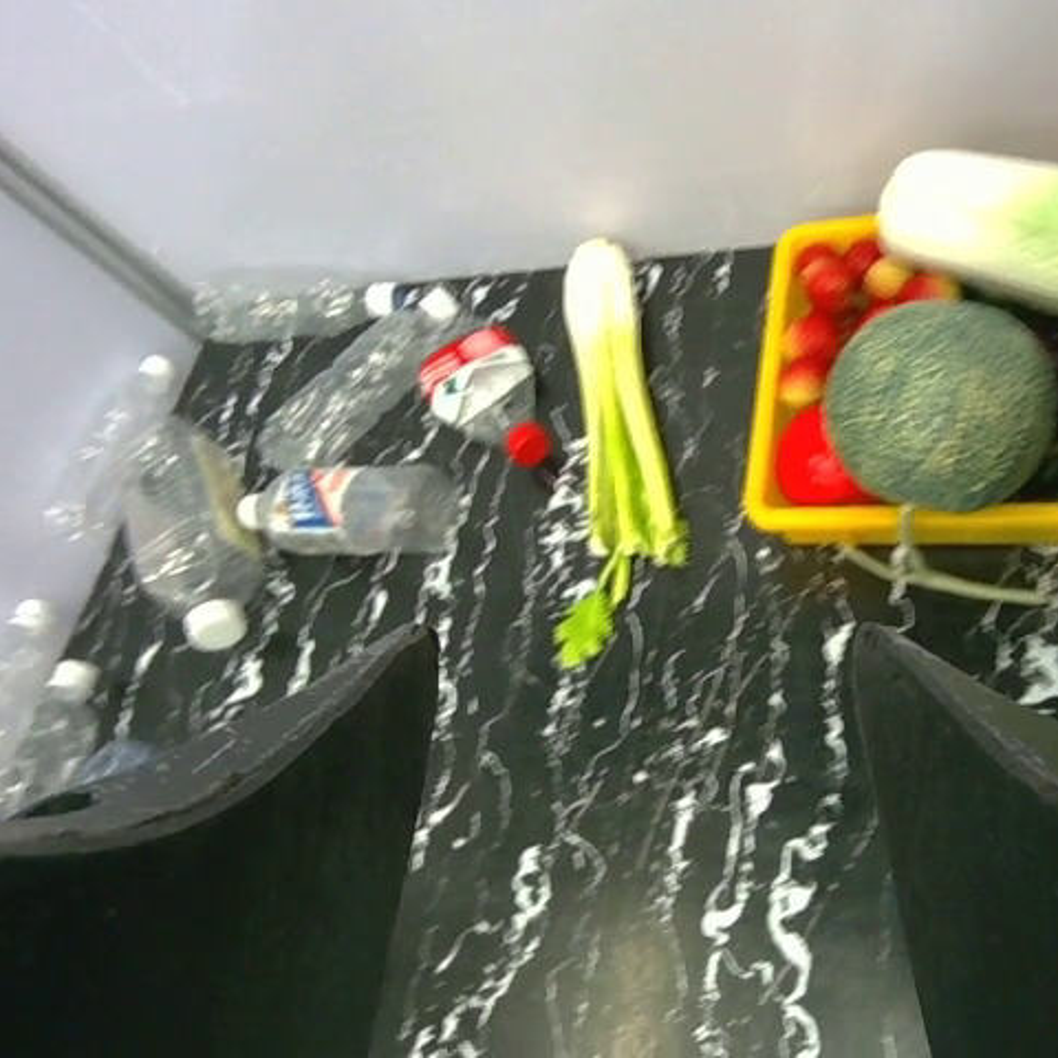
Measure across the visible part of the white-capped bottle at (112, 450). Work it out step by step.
Physical span ≈ 21.1 cm
Edges: (71, 538), (158, 355)
Span in pixels = sqrt((158 - 71)^2 + (538 - 355)^2) = 203 px
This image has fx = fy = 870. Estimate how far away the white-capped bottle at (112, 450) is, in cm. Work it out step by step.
Depth = focal length * physical span / span in pixels = 870 * 21.1 / 203 = 90.4 cm
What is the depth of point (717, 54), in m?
0.57
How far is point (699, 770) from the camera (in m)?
0.56
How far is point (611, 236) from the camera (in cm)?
74.8
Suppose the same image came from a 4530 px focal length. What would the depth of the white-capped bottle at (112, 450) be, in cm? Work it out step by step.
Depth = focal length * physical span / span in pixels = 4530 * 21.1 / 203 = 470.9 cm
